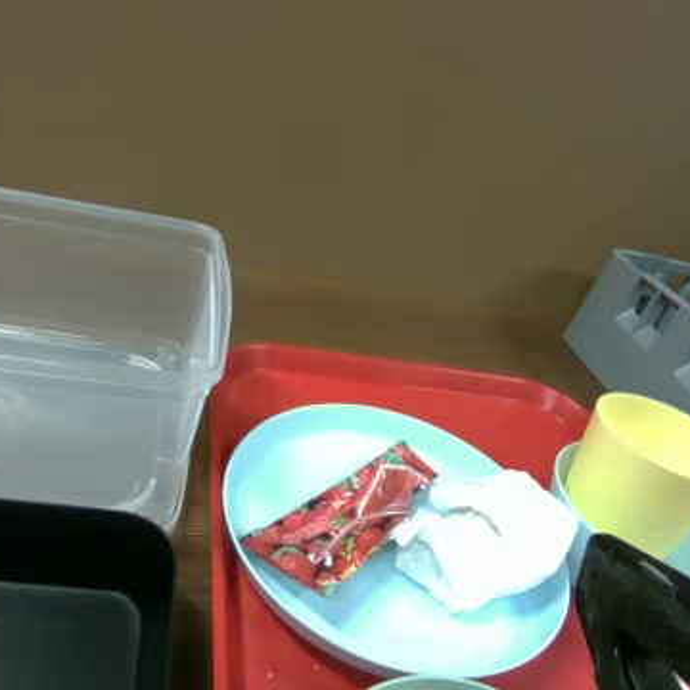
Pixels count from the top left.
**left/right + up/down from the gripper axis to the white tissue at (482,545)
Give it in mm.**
Move the gripper 99 mm right and 150 mm down.

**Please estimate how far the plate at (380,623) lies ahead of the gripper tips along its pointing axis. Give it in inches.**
5.2 in more.

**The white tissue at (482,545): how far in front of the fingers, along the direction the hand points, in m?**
Something like 0.160 m.

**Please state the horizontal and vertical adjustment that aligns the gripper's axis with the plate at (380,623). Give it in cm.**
In gripper coordinates, pointing the fingers straight at the plate at (380,623) calls for a shift of 4.7 cm right and 17.2 cm down.

